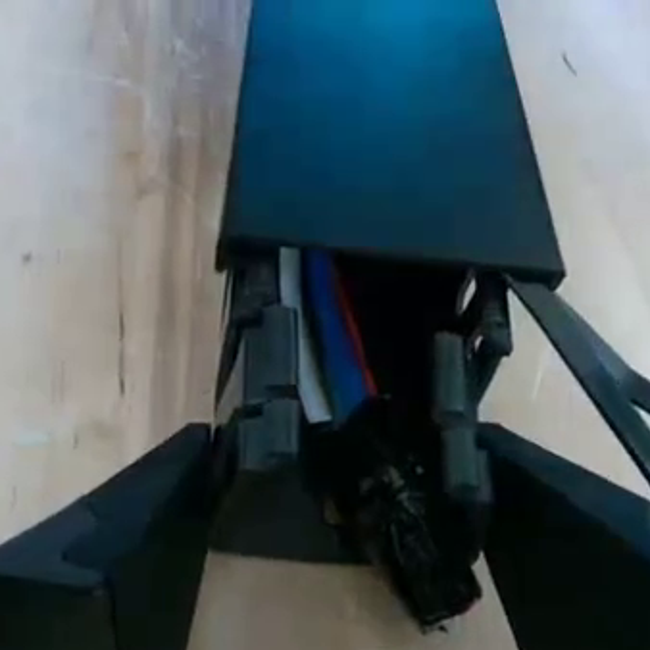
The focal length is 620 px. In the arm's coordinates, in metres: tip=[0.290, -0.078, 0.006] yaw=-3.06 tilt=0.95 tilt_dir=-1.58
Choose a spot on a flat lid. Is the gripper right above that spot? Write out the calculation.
Flat lid: pixel (385, 116)
Where the gripper would land: (332, 460)
Gap right in the picture ≈ 0.005 m
Gap up in the picture ≈ 0.054 m
Picture right, in the arm's axes = (cos(yaw), sin(yaw)) = (cos(-3.06), sin(-3.06)) = (-0.997, -0.082)
Picture up, in the arm's axes = (-sin(yaw), cos(yaw)) = (0.082, -0.997)
Move = gap right · picture right + gap up · picture up = 0.005 · (-0.997, -0.082) + 0.054 · (0.082, -0.997) = (-0.001, -0.054) m
Goal = tip + move = (0.290, -0.078) + (-0.001, -0.054) = (0.289, -0.132) m
Distance to move = √((-0.001)² + (-0.054)²) = 0.054 m
Lined up (within 0.02 m)? 0.054 ≥ 0.02, so no
